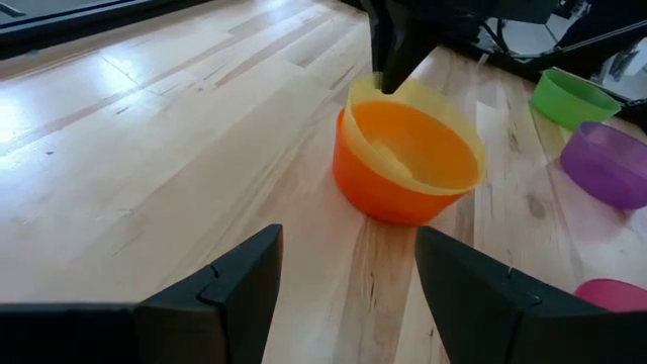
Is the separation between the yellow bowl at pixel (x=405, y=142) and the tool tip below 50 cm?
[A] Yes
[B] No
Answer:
[A] Yes
